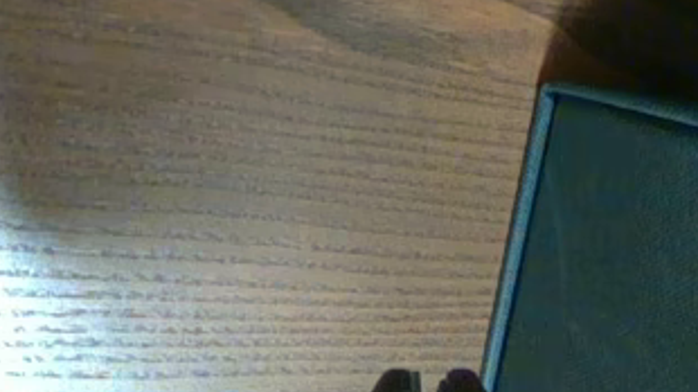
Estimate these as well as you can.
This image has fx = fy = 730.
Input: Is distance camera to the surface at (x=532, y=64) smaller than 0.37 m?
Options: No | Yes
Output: Yes
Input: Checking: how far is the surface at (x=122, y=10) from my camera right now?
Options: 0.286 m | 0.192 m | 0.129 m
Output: 0.129 m
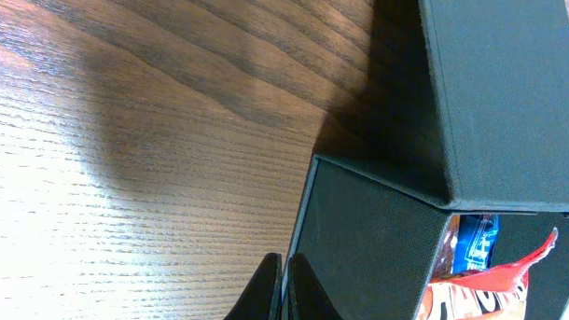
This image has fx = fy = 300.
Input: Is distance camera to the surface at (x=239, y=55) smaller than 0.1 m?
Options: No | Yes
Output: No
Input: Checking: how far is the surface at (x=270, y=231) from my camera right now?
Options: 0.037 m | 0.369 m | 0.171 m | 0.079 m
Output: 0.171 m
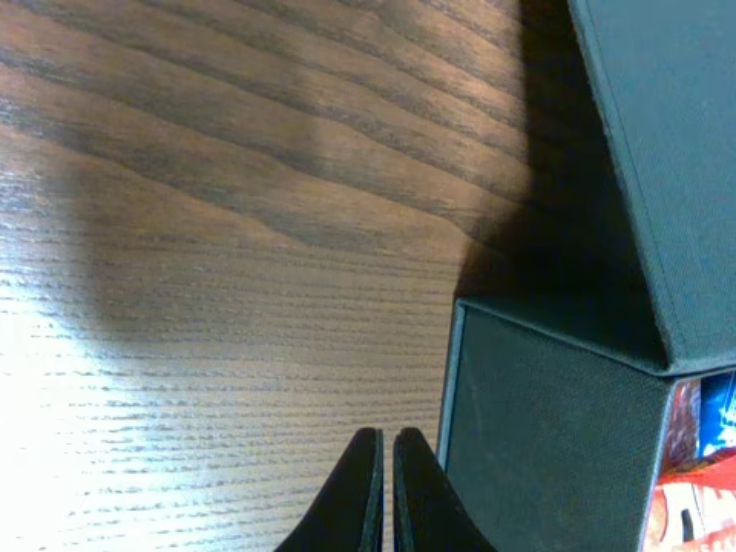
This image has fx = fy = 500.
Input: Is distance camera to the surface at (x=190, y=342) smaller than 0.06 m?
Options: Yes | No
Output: No
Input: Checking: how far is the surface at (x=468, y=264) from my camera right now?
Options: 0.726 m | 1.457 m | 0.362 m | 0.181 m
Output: 0.181 m
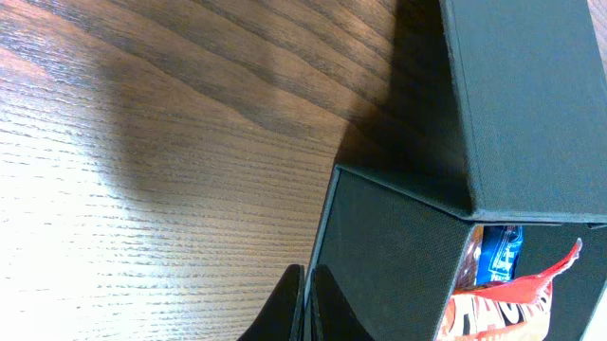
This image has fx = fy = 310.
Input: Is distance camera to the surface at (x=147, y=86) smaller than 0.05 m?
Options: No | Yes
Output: No
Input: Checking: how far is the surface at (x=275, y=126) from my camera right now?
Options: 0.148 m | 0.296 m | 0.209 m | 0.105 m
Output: 0.148 m
